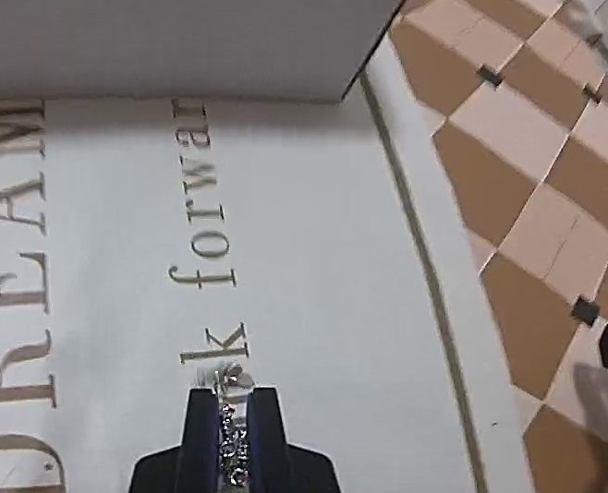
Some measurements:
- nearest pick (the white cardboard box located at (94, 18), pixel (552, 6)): The white cardboard box located at (94, 18)
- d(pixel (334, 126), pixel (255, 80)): 35mm
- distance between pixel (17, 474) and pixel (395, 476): 108mm
